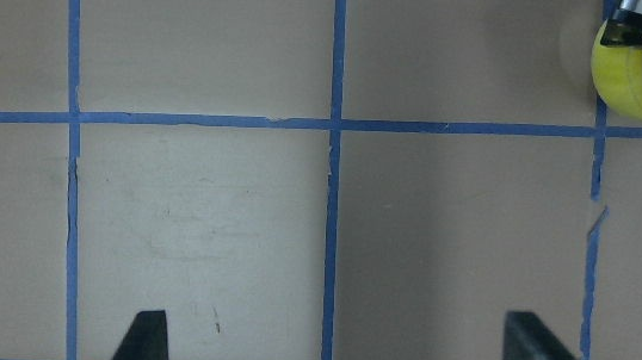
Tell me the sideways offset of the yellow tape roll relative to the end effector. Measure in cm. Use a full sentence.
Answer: The TCP must translate sideways to align with the yellow tape roll, by 26.7 cm right.
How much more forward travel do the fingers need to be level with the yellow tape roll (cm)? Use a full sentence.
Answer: To be level with the yellow tape roll, the gripper must still advance 31.1 cm.
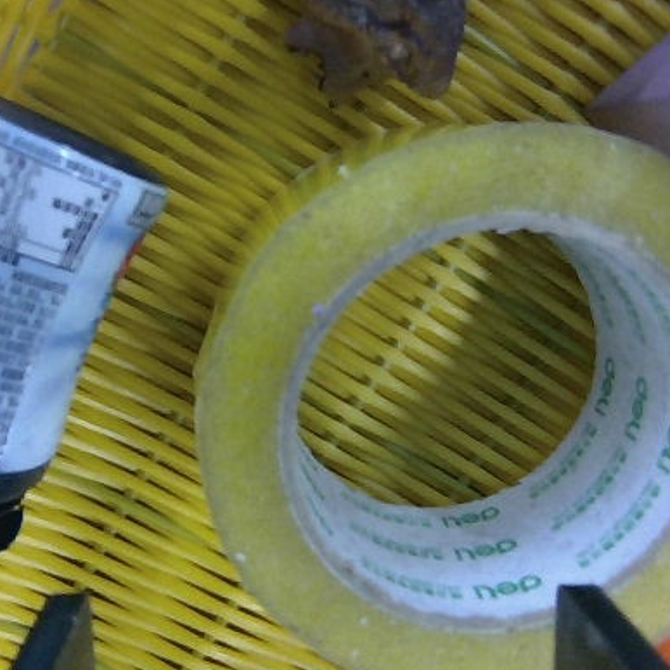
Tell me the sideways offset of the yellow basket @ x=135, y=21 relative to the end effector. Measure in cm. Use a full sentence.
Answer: The TCP must translate sideways to align with the yellow basket, by 4.0 cm left.
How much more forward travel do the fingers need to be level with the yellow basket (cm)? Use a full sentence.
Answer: To be level with the yellow basket, the gripper must still advance 3.3 cm.
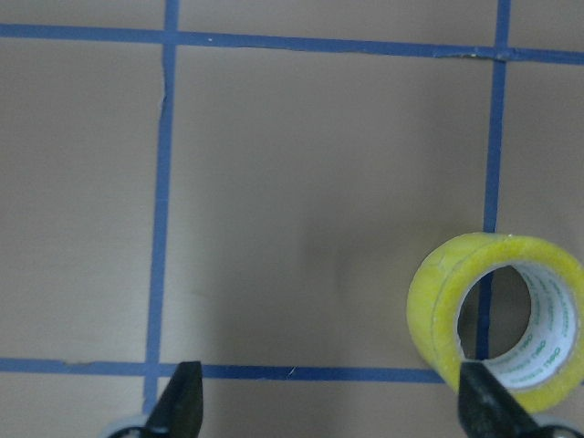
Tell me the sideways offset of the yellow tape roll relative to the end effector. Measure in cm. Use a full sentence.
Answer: The TCP must translate sideways to align with the yellow tape roll, by 15.2 cm right.
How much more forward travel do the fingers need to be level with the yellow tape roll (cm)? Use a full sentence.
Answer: To be level with the yellow tape roll, the gripper must still advance 11.8 cm.
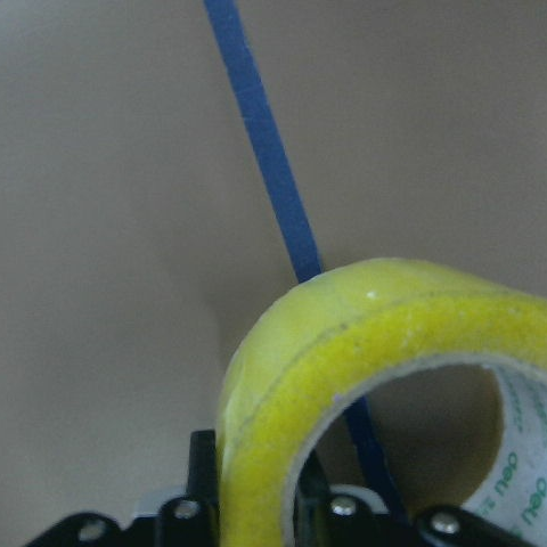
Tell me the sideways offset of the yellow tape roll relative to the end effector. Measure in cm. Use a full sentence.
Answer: The TCP must translate sideways to align with the yellow tape roll, by 2.5 cm right.
